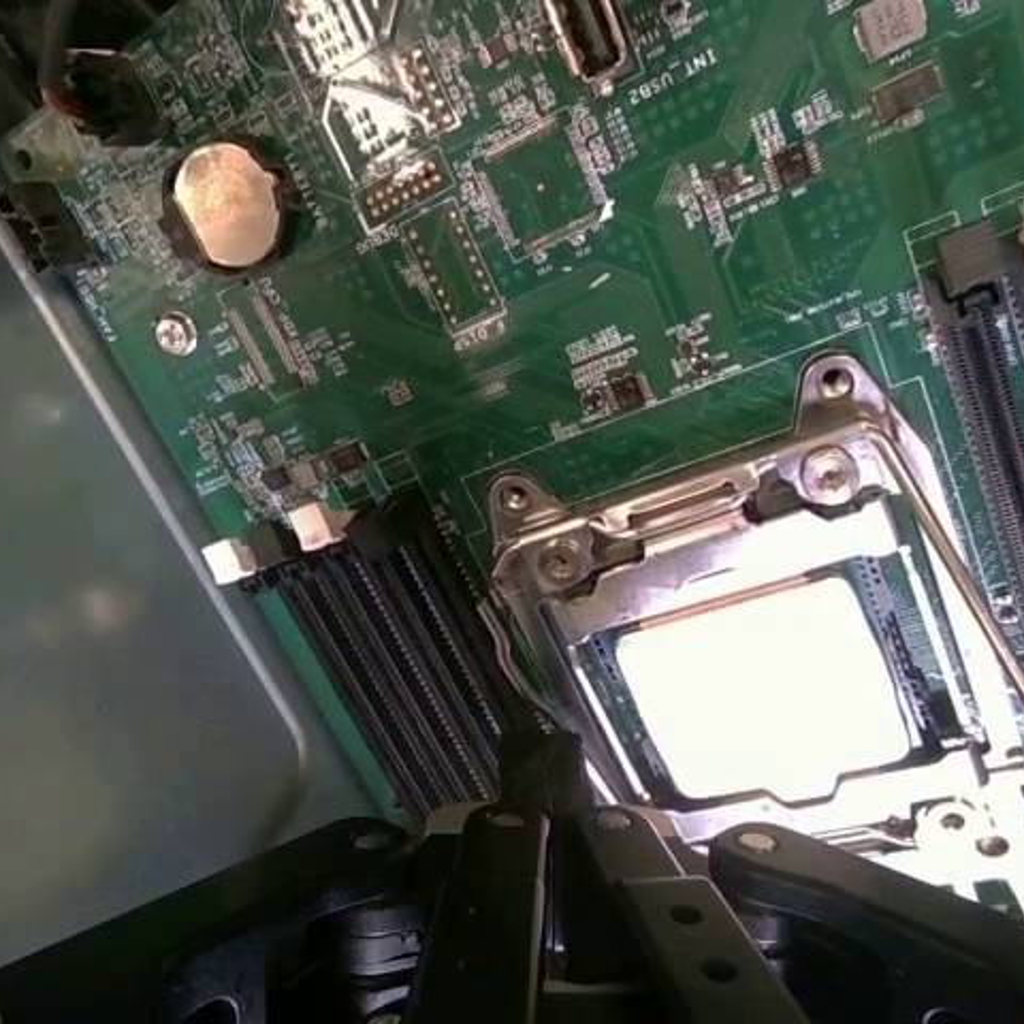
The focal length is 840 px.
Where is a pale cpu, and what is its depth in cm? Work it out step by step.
Position in the image: (769, 688)
Edge pixels: (654, 740), (881, 659)
Apparent size = √((881 - 654)² + (740 - 659)²) = 241 px
Actual size ≈ 4.2 cm
Distance = focal length × actual size / apparent size = 840 × 4.2 / 241 = 14.6 cm
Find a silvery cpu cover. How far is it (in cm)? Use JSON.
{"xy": [747, 525], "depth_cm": 13.5}
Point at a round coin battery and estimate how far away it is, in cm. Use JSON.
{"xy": [227, 205], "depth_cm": 13.8}
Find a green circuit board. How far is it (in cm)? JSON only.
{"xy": [643, 254], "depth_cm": 12.9}
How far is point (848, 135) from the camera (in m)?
0.12
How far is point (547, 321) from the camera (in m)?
0.14
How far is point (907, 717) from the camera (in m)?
0.14
